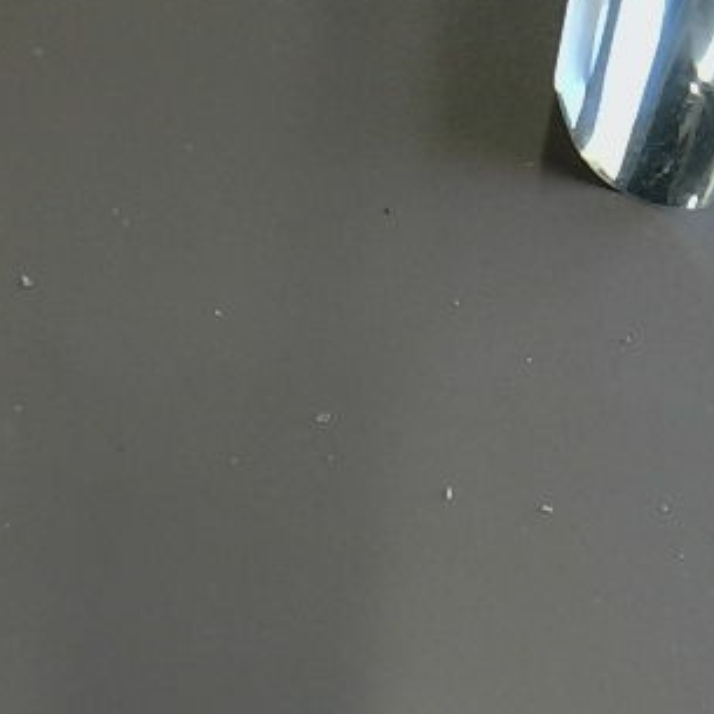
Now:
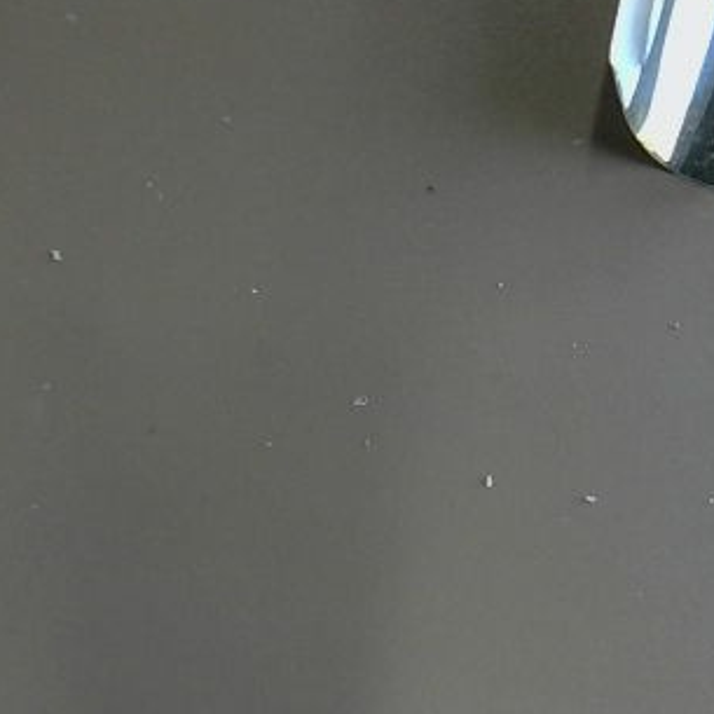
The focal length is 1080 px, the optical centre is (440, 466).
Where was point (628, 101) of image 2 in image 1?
[574, 121]
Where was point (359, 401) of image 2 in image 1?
[321, 417]
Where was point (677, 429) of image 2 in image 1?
[630, 439]
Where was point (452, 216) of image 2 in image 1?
[409, 237]
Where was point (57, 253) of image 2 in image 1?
[26, 279]
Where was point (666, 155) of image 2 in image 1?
[612, 174]
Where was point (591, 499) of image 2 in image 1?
[547, 509]
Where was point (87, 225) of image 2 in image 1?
[56, 252]
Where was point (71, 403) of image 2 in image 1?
[42, 424]
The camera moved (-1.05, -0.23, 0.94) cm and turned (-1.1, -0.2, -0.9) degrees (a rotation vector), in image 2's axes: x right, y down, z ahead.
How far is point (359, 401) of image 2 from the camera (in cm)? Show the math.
Same point in image 1: (321, 417)
Lens distortion: small
Without the rotation = (321, 417) rotated by (1.1, 0.2, 0.9) degrees = (326, 394)
Parallax in x = 326 − 359 = -33 px
Pixels from centre = 326 − 440 = -114 px
Depth = (focal length × move right − pixels from centre × move ahead) / parallax = (1080 × (-1.05) − (-114) × 0.94) / (-33) = (-1134 − (-107.16)) / (-33) = -1026.84 / (-33) = 31.1 cm
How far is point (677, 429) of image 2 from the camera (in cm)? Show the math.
Same point in image 1: (630, 439)
Lens distortion: small
Without the rotation = (630, 439) rotated by (1.1, 0.2, 0.9) degrees = (635, 421)
Parallax in x = 635 − 677 = -42 px
Pixels from centre = 635 − 440 = 195 px
Depth = (focal length × move right − pixels from centre × move ahead) / parallax = (1080 × (-1.05) − 195 × 0.94) / (-42) = (-1134 − 183.3) / (-42) = -1317.3 / (-42) = 31.4 cm
